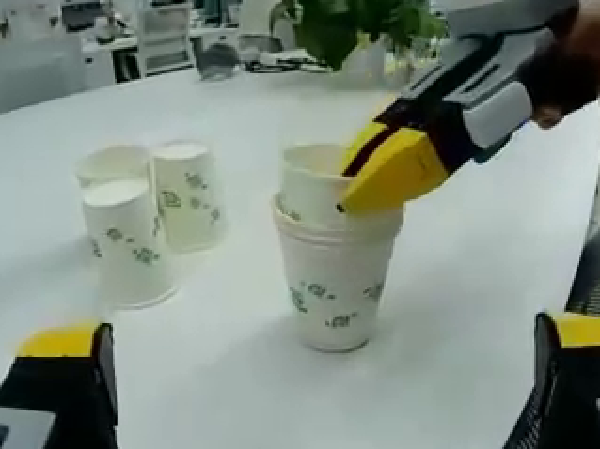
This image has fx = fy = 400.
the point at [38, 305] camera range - 27.5 cm.
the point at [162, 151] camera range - 33.4 cm.
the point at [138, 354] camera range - 24.6 cm.
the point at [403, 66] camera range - 83.7 cm.
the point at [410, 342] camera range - 24.9 cm.
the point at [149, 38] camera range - 267.1 cm.
